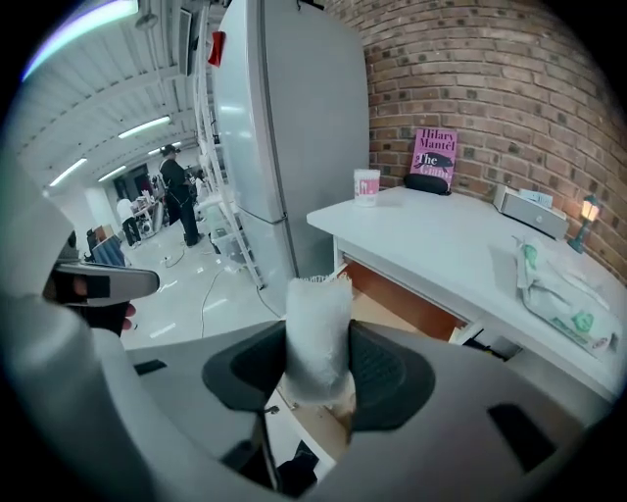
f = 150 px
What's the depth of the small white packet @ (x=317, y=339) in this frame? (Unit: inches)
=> 3.4 in.
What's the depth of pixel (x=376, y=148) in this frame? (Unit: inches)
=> 24.9 in.
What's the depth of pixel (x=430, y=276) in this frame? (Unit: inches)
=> 5.4 in.
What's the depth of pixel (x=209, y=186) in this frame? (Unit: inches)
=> 69.4 in.
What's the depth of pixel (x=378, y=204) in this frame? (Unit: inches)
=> 12.8 in.
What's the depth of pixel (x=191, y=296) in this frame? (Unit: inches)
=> 43.4 in.
